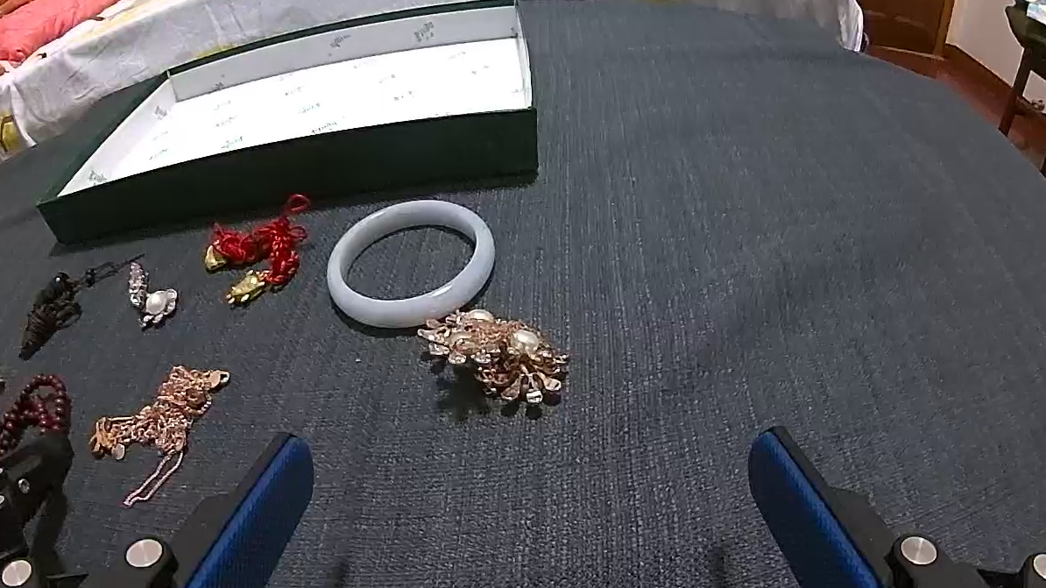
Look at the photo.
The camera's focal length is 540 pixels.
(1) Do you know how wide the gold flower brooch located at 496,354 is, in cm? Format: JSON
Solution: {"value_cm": 2.3}
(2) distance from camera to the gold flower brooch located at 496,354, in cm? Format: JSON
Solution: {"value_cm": 16.6}
